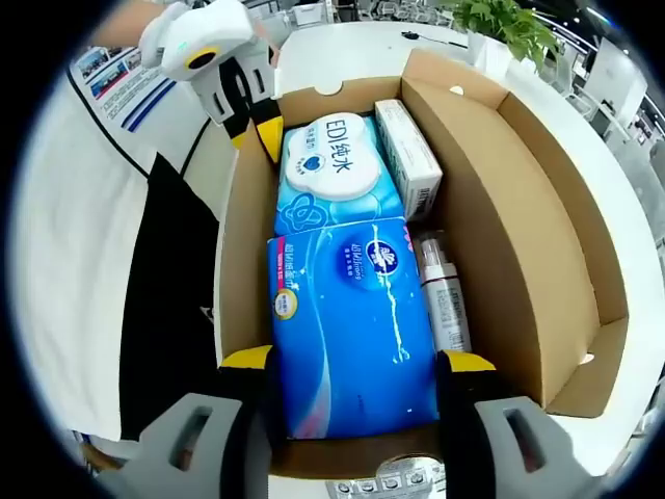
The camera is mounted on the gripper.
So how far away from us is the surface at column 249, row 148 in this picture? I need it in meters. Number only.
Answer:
0.158
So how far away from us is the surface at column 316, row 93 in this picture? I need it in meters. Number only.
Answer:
0.175
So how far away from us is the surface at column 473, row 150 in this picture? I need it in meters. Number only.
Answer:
0.122
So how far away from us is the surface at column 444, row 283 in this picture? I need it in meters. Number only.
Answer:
0.148
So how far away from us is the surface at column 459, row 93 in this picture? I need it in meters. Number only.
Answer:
0.184
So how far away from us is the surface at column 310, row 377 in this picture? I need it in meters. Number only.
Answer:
0.105
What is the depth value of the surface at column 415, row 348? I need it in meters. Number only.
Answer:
0.108
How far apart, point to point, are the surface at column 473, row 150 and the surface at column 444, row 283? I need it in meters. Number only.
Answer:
0.099
